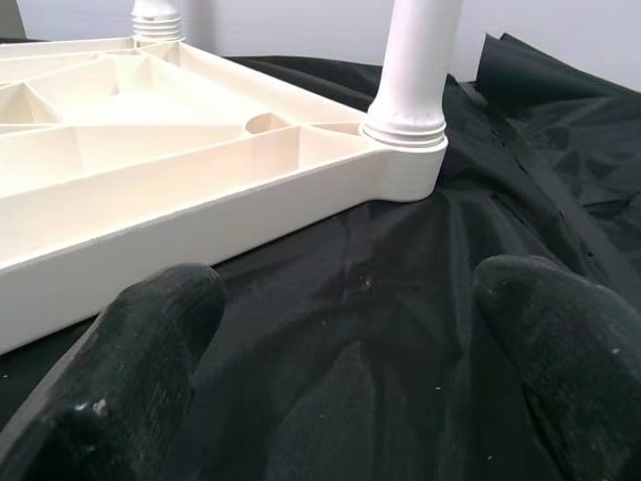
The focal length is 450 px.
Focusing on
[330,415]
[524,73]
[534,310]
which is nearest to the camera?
[534,310]

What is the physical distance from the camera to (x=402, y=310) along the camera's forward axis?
7.50 inches

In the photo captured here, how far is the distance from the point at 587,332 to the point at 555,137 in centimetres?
36.6

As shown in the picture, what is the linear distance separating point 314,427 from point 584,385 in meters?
0.09

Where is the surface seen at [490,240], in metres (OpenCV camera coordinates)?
(0.092, 0.000, 0.245)

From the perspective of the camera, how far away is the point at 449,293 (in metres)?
0.20

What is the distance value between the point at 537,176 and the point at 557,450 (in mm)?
286

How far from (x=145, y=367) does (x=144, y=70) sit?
39.0 centimetres

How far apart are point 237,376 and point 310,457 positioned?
38 mm

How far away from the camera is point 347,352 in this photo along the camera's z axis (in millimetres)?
167

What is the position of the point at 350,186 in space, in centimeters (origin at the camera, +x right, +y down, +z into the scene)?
(1.6, -2.9, 24.2)

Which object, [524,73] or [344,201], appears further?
[524,73]

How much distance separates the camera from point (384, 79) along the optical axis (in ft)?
0.81

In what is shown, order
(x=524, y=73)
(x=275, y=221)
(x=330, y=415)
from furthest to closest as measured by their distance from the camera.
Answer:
(x=524, y=73) → (x=275, y=221) → (x=330, y=415)

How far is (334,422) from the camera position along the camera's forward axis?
14.0cm

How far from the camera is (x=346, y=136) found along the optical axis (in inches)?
10.24

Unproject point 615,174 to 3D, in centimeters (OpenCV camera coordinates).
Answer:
(21.5, -4.8, 32.7)

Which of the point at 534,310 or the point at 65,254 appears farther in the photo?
the point at 65,254

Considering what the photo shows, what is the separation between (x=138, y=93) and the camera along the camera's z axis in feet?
1.27

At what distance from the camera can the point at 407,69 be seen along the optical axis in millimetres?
235

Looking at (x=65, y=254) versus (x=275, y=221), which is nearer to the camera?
(x=65, y=254)

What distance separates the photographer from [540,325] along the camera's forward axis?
0.258ft

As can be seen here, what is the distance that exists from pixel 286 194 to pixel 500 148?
0.23m
